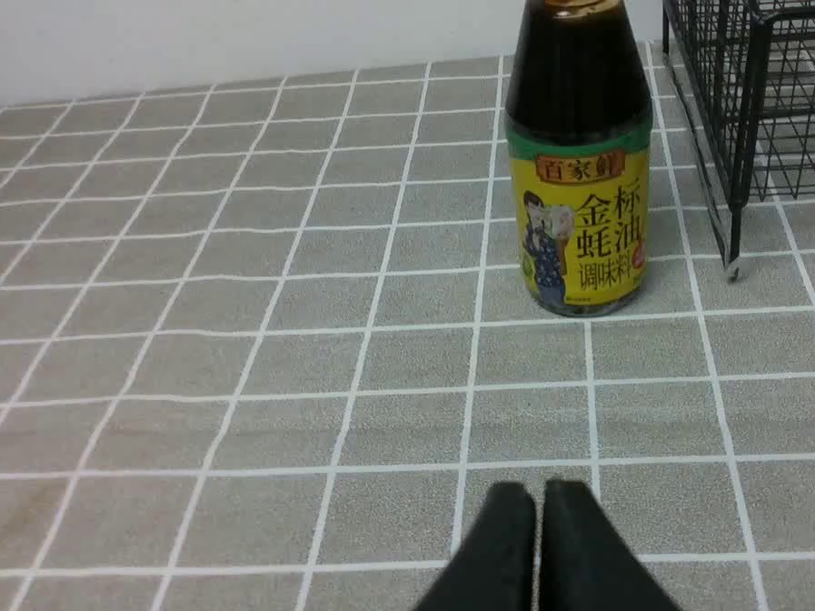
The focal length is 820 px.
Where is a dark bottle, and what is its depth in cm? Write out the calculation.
Position in the image: (578, 124)
Opposite edges: (511, 157), (648, 157)
Size in the image = 648 - 511 = 137 px
Physical size ≈ 5.5 cm
Depth = focal length * physical size / size in the image = 820 * 5.5 / 137 = 32.9 cm
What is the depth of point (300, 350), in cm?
36.3
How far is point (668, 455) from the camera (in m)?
0.303
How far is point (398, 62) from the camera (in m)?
0.581
